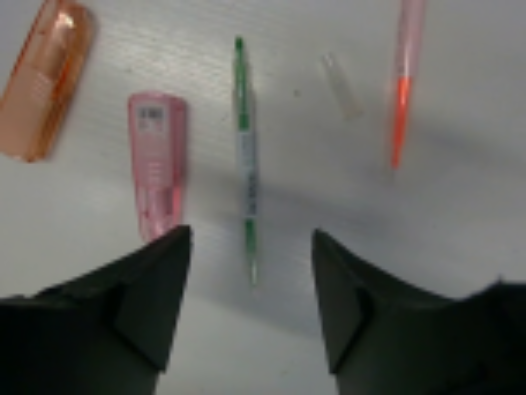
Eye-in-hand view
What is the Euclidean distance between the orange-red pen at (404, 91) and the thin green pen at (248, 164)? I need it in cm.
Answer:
8.8 cm
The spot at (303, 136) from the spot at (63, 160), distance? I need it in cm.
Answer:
13.5 cm
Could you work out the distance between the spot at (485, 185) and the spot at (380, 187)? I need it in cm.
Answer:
5.9 cm
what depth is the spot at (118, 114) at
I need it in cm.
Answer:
17.3 cm
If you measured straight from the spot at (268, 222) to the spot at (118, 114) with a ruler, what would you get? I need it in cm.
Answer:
10.1 cm
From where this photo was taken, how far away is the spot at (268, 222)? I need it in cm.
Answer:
18.7 cm
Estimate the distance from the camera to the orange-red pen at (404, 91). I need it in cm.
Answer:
16.3 cm
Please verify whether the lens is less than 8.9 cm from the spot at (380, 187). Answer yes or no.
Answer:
no
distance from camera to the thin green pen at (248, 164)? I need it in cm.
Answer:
17.6 cm
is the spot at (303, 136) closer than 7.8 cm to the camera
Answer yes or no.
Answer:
no
